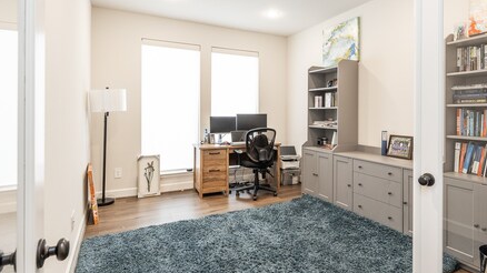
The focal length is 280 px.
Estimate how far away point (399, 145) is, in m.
3.375
